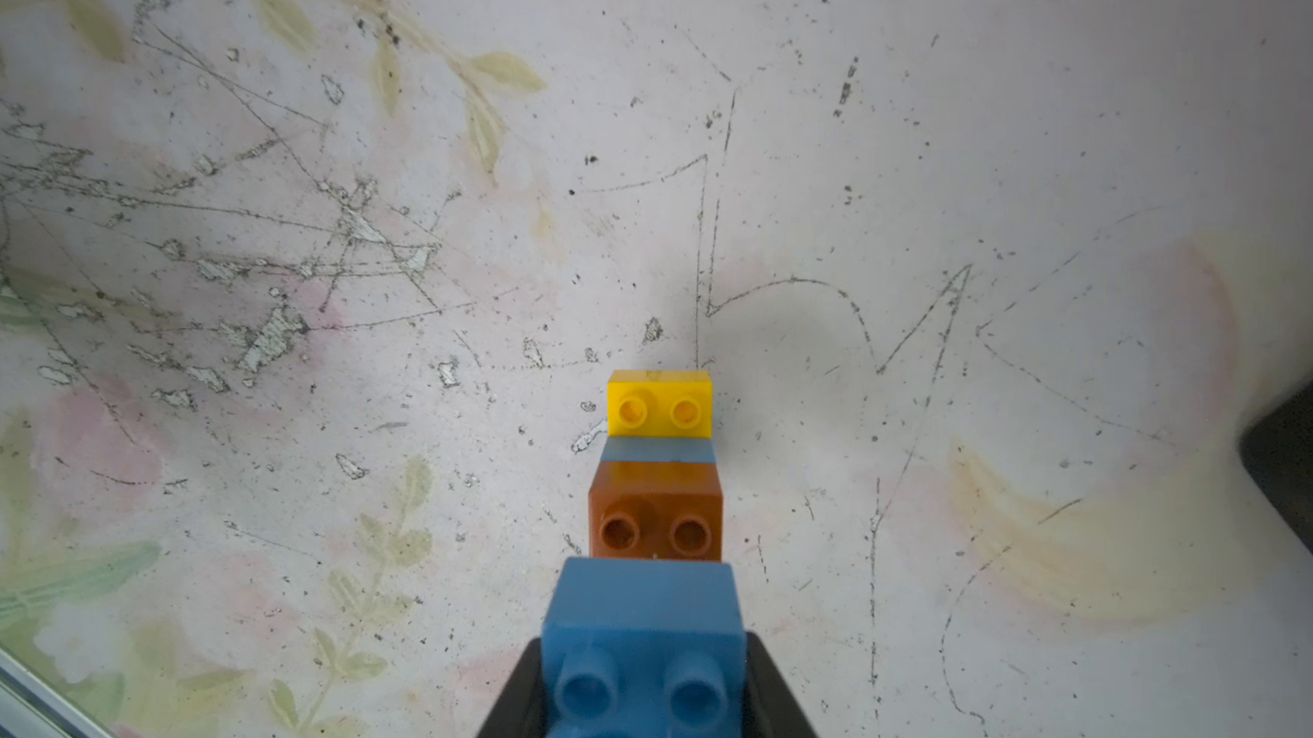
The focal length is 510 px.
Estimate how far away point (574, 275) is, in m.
0.21
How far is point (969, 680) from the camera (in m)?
0.23
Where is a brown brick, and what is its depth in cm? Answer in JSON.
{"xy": [655, 519], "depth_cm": 12.0}
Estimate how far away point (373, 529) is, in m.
0.23
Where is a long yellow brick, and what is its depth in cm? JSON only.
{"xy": [659, 405], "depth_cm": 15.4}
